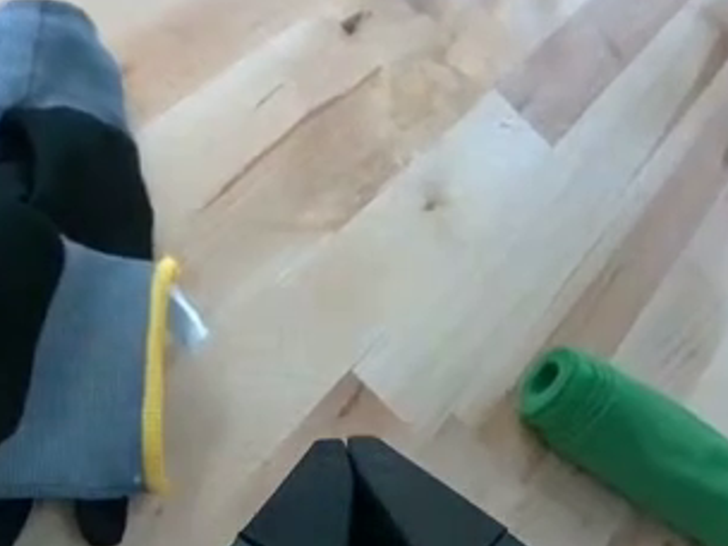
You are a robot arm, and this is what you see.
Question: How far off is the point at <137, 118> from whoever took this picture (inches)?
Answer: approximately 12.6 inches

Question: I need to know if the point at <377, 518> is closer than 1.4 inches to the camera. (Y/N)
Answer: N

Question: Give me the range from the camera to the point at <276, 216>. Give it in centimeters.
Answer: approximately 32.8 centimeters

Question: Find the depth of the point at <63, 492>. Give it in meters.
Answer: approximately 0.226 meters

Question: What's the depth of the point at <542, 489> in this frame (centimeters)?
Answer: approximately 32.8 centimeters

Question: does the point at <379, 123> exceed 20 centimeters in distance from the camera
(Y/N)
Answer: Y

